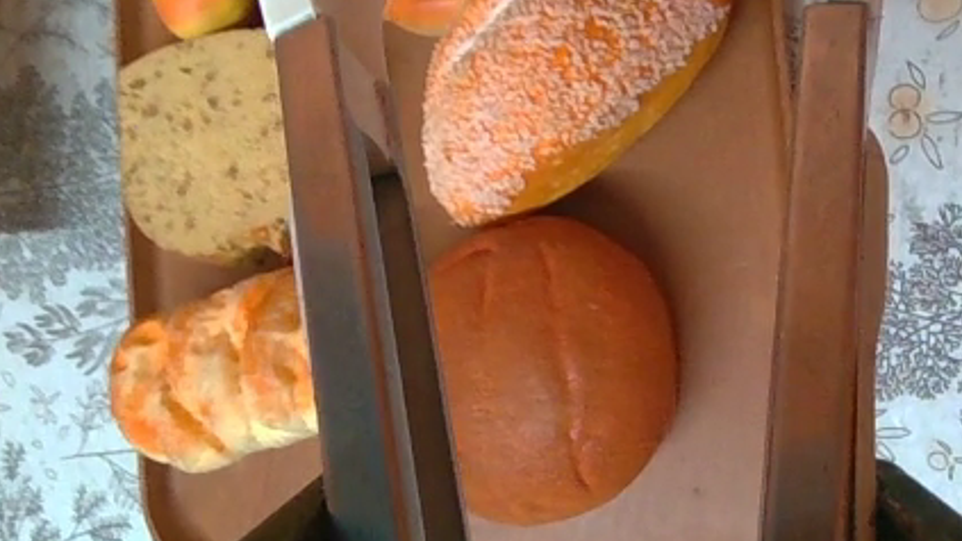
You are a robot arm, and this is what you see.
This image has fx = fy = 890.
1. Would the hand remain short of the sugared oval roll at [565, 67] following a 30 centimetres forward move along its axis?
no
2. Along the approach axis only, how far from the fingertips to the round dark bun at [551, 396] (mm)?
about 124 millimetres
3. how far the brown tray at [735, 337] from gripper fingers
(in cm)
about 18.5 centimetres
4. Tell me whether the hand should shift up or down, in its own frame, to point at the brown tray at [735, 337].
down
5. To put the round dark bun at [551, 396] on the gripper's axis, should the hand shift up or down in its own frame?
down
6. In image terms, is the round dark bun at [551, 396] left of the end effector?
yes
